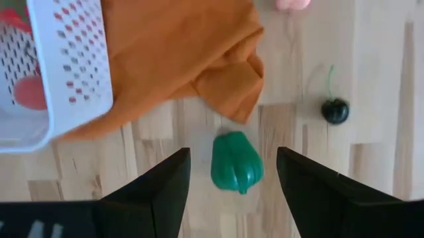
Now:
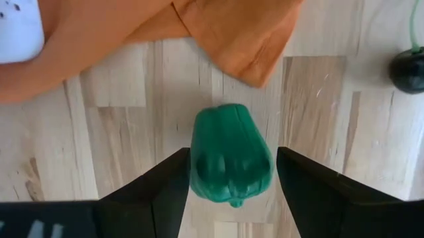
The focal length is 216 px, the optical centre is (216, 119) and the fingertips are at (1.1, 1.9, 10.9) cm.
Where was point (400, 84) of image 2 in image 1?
[329, 119]
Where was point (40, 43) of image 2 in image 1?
[111, 104]
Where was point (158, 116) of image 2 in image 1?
[181, 144]
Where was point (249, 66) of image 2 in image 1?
[237, 111]
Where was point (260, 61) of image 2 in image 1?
[243, 108]
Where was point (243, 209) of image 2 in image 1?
[239, 204]
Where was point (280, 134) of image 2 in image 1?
[259, 152]
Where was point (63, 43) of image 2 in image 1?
[124, 103]
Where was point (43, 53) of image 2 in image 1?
[113, 109]
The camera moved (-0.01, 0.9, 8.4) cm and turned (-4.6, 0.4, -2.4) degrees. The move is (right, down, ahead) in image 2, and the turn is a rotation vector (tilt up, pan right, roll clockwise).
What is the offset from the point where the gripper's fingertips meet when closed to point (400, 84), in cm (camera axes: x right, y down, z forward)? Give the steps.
In image 1: (329, 119)
Lens distortion: small
With the camera's turn undone = (329, 119) rotated by (4.6, -0.4, 2.4) degrees = (328, 106)
Disparity in x = 328 − 400 = -72 px
Pixels from centre = 328 − 216 = 112 px
Depth = (focal length × move right − pixels from centre × move ahead) ÷ disparity = (216 × (-0.01) − 112 × 8.4) ÷ (-72) = (-2.16 − 940.8) ÷ (-72) = -942.96 ÷ (-72) = 13.1 cm
Right of the camera ≈ 11.4 cm
Down from the camera ≈ -2.1 cm
From the fingertips = (right, down, depth) − fingertips = (11.4, -2.1, 13.1) − (1.1, 1.9, 10.9) = (10.3, -4.0, 2.2) cm
Between the fingers? no
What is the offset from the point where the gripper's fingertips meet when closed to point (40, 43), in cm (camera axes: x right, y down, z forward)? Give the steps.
In image 1: (111, 104)
Lens distortion: small
With the camera's turn undone = (111, 104) rotated by (4.6, -0.4, 2.4) degrees = (109, 82)
Disparity in x = 109 − 40 = 69 px
Pixels from centre = 109 − 216 = -107 px
Depth = (focal length × move right − pixels from centre × move ahead) ÷ disparity = (216 × (-0.01) − (-107) × 8.4) ÷ 69 = (-2.16 − (-898.8)) ÷ 69 = 896.64 ÷ 69 = 13.0 cm
Right of the camera ≈ -10.8 cm
Down from the camera ≈ -4.6 cm
From the fingertips = (right, down, depth) − fingertips = (-10.8, -4.6, 13.0) − (1.1, 1.9, 10.9) = (-11.9, -6.5, 2.1) cm
Between the fingers? no
